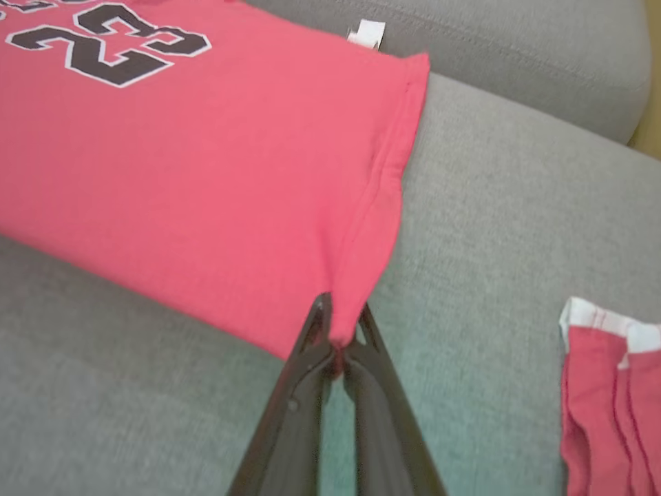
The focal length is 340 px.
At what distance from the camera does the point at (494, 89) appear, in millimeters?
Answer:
359 mm
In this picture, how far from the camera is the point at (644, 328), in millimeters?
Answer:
141 mm
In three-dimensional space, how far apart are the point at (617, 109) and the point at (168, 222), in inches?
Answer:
17.8 in
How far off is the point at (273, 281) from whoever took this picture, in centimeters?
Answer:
13.9 cm
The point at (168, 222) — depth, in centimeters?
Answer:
14.9 cm
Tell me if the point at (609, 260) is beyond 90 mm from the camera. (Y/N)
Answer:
Y
